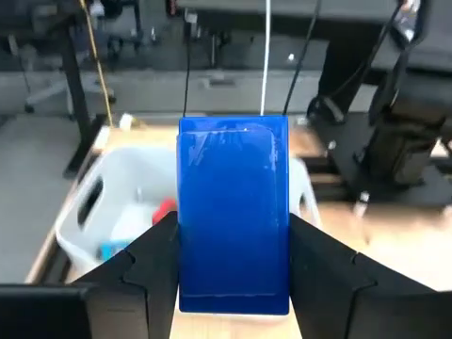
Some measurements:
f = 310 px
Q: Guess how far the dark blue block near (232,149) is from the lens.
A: 0.10 meters
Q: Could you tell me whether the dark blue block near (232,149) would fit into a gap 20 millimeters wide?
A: No
